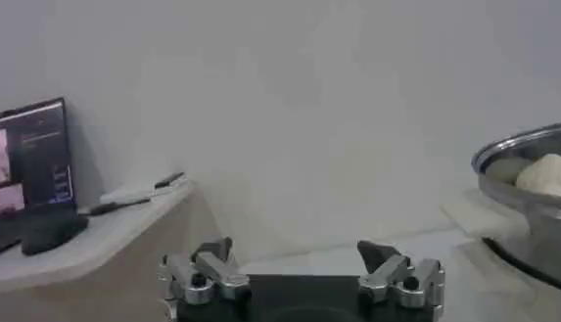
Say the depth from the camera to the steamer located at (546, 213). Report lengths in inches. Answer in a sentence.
Measured from the camera, the steamer located at (546, 213) is 9 in away.

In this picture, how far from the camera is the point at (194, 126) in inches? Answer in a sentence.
Relative to the camera, the point at (194, 126) sits at a depth of 28 in.

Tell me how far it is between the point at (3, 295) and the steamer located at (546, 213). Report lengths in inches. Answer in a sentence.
The straight-line distance between the point at (3, 295) and the steamer located at (546, 213) is 45 in.

